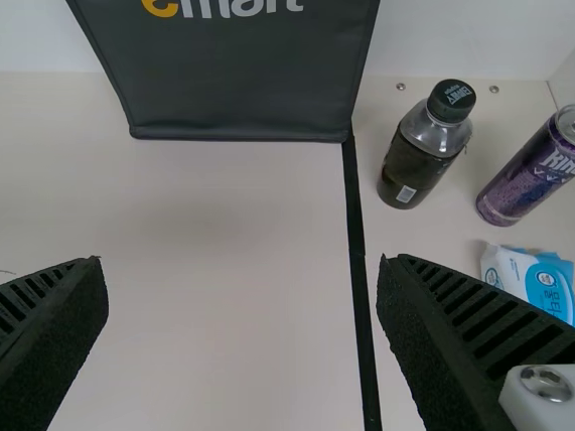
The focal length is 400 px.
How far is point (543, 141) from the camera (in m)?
0.381
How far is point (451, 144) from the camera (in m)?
0.392
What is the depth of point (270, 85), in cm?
46.5
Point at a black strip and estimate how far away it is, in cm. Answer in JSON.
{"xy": [351, 180], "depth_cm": 51.9}
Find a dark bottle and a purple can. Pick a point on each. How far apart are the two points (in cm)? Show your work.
Dark bottle: pixel (434, 131), depth ≈ 38.7 cm
Purple can: pixel (557, 153), depth ≈ 37.2 cm
Difference across the image ≈ 11.4 cm
Depth difference = 38.7 - 37.2 = 1.5 cm
Distance = √(difference across the image² + depth difference²) = √(11.4² + 1.5²) = 11.5 cm
